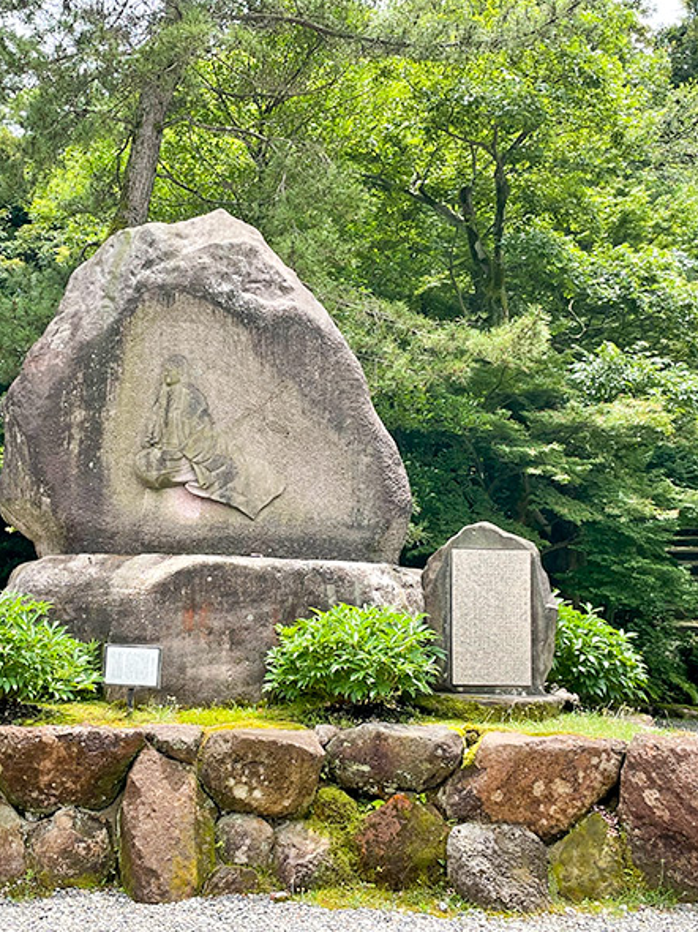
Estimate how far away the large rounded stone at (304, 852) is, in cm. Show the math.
Edge pixels: (301, 821), (301, 891)
Real size: about 32.6 cm
Size in the image = 891 - 821 = 70 px
Focal length: about 1060 px
Depth = focal length * real size / size in the image = 1060 * 32.6 / 70 = 493.7 cm
